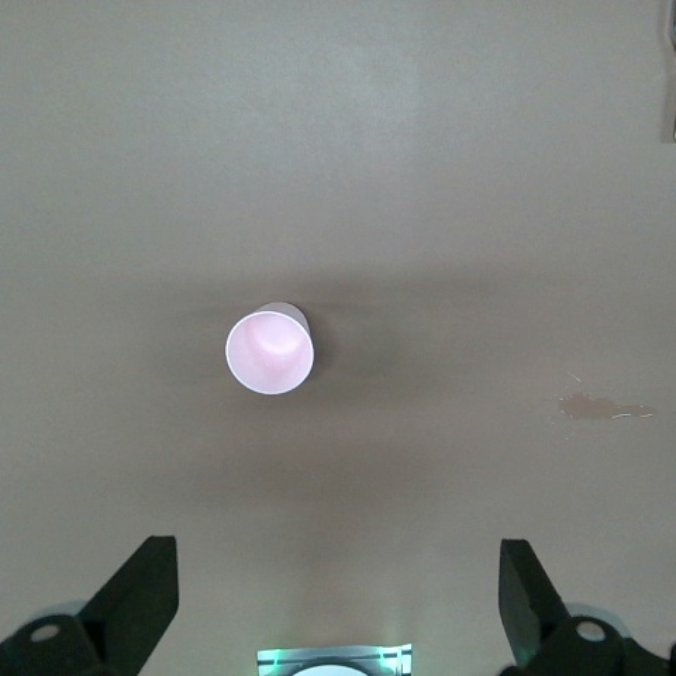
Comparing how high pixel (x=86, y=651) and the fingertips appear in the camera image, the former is lower.
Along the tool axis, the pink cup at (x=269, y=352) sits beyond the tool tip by 38.6 cm.
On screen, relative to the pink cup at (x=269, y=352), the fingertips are lower.
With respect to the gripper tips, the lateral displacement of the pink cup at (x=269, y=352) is 9.7 cm left.
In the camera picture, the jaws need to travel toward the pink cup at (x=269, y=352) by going up.
